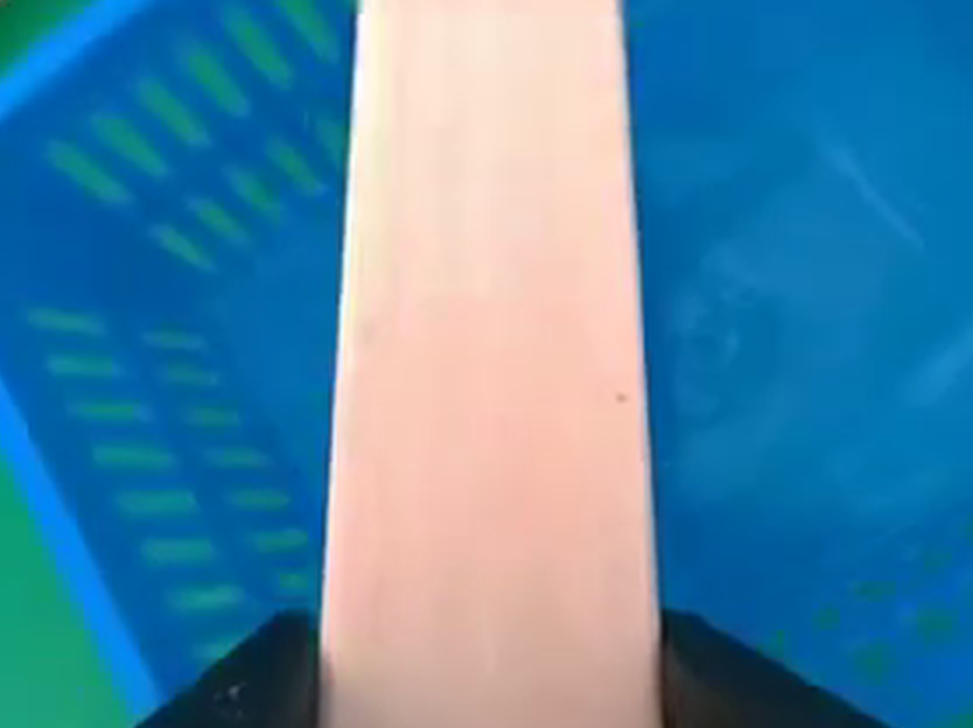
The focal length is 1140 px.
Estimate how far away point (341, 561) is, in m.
0.093
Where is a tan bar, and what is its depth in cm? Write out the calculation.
Position in the image: (488, 474)
Opposite edges: (327, 519), (652, 519)
Size in pixels = 652 - 327 = 325 px
Physical size ~ 2.7 cm
Depth = focal length * physical size / size in pixels = 1140 * 2.7 / 325 = 9.5 cm
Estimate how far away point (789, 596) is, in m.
0.161
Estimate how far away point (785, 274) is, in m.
0.163
